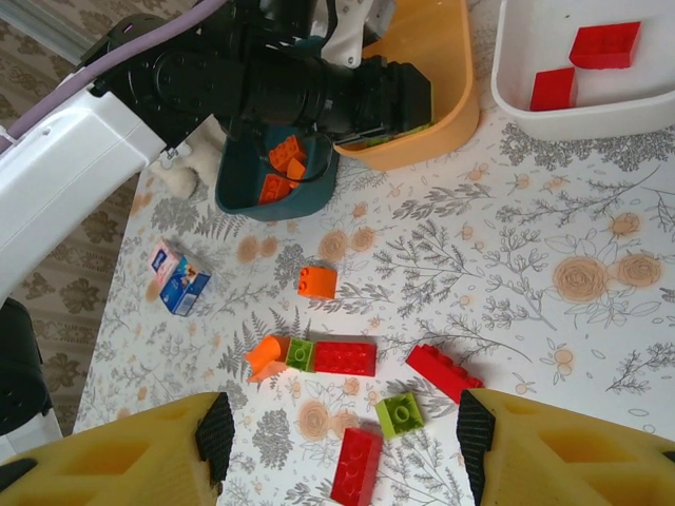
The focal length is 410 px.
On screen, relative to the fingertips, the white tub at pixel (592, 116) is higher.
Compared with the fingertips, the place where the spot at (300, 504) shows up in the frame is lower.
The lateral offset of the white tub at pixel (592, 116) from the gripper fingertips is 20 cm to the right.
